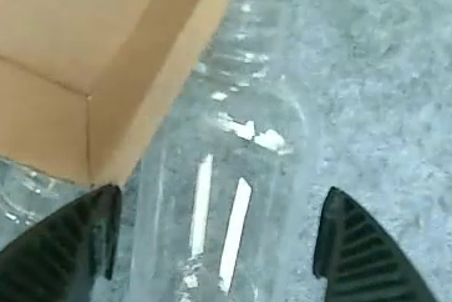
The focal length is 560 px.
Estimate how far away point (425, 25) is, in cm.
14.5
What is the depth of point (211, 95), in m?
0.153
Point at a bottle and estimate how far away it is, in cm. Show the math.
Location: (227, 164)
Edge pixels: (140, 182), (299, 215)
Apparent span = sqrt((299 - 140)^2 + (215 - 182)^2) = 162 px
Physical span: about 4.8 cm
Distance from the camera = focal length * physical span / apparent span = 560 * 4.8 / 162 = 16.6 cm
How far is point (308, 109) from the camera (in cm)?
15.4
